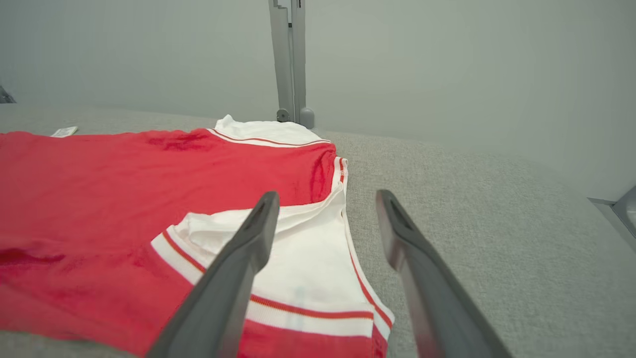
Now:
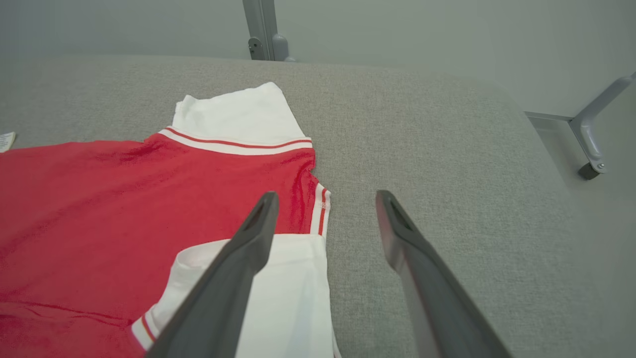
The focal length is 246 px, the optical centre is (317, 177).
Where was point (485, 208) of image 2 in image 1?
[583, 325]
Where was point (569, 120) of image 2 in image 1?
[612, 204]
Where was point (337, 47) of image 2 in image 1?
[363, 122]
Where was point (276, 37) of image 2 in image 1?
[304, 110]
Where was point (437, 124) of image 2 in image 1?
[494, 205]
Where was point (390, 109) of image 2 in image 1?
[434, 184]
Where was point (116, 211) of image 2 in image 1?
[84, 289]
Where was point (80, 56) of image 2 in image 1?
[110, 111]
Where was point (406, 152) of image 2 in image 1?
[462, 239]
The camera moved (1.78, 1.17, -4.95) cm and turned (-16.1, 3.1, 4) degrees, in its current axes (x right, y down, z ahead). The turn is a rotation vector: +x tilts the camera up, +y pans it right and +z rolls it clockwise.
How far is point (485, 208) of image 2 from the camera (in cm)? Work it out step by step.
Same point in image 1: (583, 325)
Lens distortion: too large to triangulate
Depth by eye ≈ 24.7 cm
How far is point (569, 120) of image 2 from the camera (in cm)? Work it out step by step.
Same point in image 1: (612, 204)
Lens distortion: too large to triangulate
Depth by eye ≈ 76.9 cm
